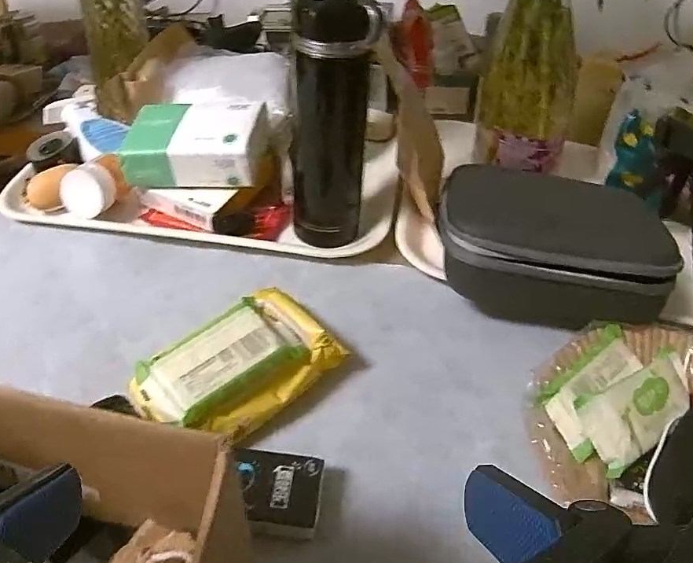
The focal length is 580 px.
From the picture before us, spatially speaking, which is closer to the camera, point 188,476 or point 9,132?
point 188,476

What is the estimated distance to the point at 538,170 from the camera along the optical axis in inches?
23.93

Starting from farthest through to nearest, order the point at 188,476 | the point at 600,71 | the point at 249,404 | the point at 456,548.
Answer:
the point at 600,71, the point at 249,404, the point at 456,548, the point at 188,476

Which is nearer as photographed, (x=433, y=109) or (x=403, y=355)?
(x=403, y=355)

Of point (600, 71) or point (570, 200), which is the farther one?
point (600, 71)

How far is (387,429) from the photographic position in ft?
1.330

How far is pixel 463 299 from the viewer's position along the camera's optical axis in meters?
0.507

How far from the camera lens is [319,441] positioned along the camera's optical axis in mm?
396

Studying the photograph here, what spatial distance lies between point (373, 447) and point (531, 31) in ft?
1.426

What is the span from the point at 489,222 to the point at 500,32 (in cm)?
24.5

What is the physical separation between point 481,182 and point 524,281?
0.375 ft

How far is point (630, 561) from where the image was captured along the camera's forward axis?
2.96 inches

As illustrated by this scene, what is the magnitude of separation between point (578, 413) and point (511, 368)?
7.9cm

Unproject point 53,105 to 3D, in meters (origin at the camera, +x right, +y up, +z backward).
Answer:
(-0.376, 0.239, -0.686)

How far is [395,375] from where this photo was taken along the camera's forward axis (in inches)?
17.40

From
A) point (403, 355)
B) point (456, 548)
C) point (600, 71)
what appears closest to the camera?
point (456, 548)

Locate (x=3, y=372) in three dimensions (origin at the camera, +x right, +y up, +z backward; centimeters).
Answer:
(-27.7, -7.1, -41.8)

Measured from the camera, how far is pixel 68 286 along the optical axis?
0.496m

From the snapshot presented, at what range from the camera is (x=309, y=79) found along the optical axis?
17.73 inches

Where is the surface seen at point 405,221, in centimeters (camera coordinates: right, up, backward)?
(5.6, 5.7, -56.2)

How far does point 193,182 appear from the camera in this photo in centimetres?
54.3

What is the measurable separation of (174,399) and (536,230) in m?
0.299

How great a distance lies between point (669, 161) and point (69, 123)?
68.8cm
